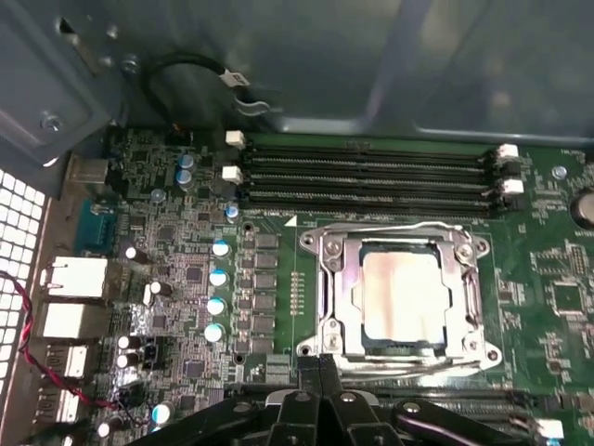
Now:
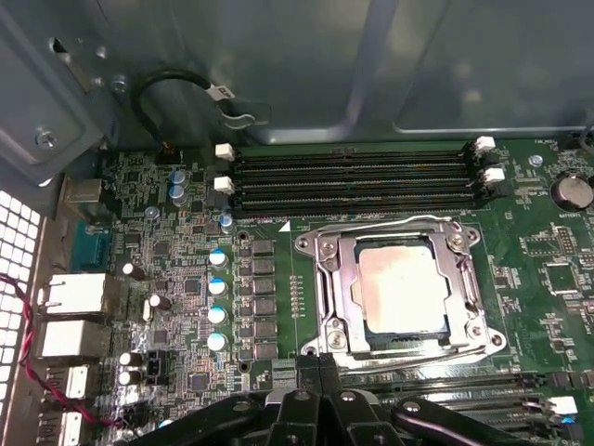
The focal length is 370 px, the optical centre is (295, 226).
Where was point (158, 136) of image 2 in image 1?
[168, 117]
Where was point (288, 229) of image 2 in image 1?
[294, 223]
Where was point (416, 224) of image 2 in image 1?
[425, 230]
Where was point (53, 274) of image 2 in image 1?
[56, 255]
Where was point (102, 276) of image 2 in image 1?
[104, 262]
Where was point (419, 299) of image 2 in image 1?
[419, 308]
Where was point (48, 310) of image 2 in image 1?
[50, 292]
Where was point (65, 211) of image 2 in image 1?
[71, 189]
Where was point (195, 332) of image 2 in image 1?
[193, 320]
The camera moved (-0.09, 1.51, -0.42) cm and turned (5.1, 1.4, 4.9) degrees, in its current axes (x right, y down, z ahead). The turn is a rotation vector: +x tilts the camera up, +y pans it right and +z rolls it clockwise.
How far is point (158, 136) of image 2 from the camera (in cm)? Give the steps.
Match in image 1: (168, 117)
Lens distortion: small
Corrected for the turn = (168, 117) rotated by (-5.1, -1.4, -4.9) degrees = (153, 163)
Parallax in y = 163 - 136 = 27 px
Pixels from centre = 163 - 226 = -63 px
Depth = (focal length * move down - pixels from centre * move ahead) / parallax = (370 * 1.51 - (-63) * (-0.42)) / 27 = (558.7 - 26.46) / 27 = 532.24 / 27 = 19.7 cm
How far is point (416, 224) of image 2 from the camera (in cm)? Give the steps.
Match in image 1: (425, 230)
Lens distortion: small
Corrected for the turn = (425, 230) rotated by (-5.1, -1.4, -4.9) degrees = (417, 252)
Parallax in y = 252 - 224 = 28 px
Pixels from centre = 252 - 226 = 26 px
Depth = (focal length * move down - pixels from centre * move ahead) / parallax = (370 * 1.51 - 26 * (-0.42)) / 28 = (558.7 - (-10.92)) / 28 = 569.62 / 28 = 20.3 cm
